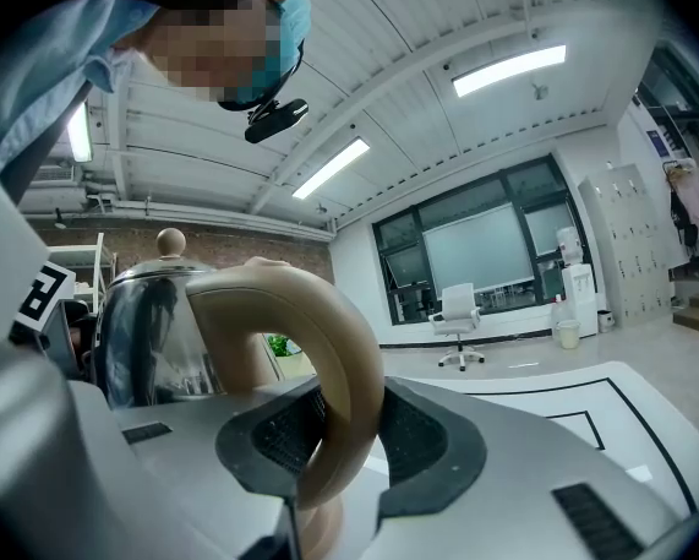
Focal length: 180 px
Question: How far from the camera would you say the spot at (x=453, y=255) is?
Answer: 2.89m

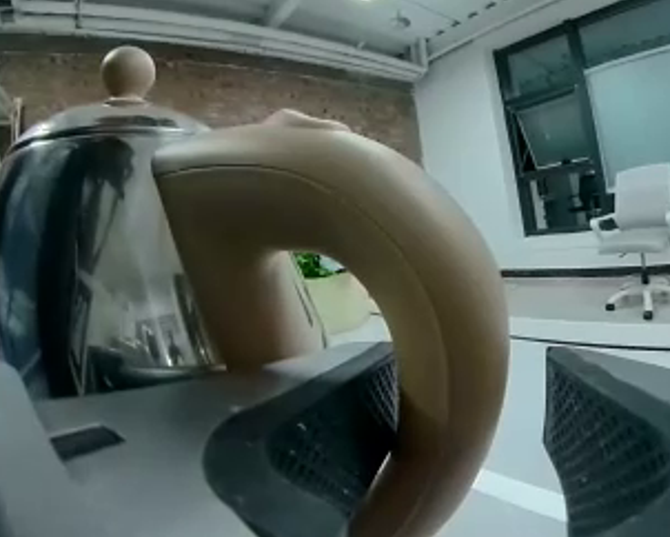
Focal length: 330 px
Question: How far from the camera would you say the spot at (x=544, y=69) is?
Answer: 2.52m

